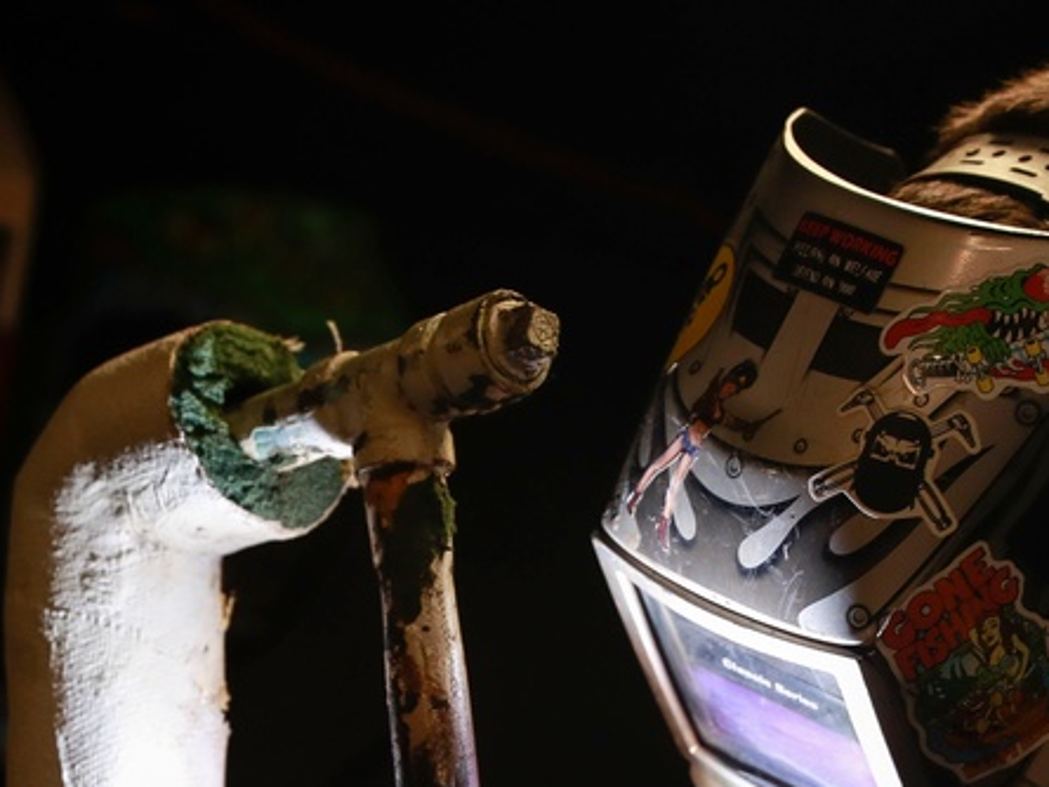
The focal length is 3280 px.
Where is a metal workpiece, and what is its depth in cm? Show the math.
Position in the image: (406, 389)
Opposite edges: (246, 451), (559, 331)
Size in the image = √((559 - 246)² + (451 - 331)²) = 335 px
Real size ≈ 10.0 cm
Distance = focal length · real size / size in the image = 3280 · 10.0 / 335 = 97.9 cm
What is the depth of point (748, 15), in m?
1.484
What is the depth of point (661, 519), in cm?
114.9
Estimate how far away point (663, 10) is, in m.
1.511
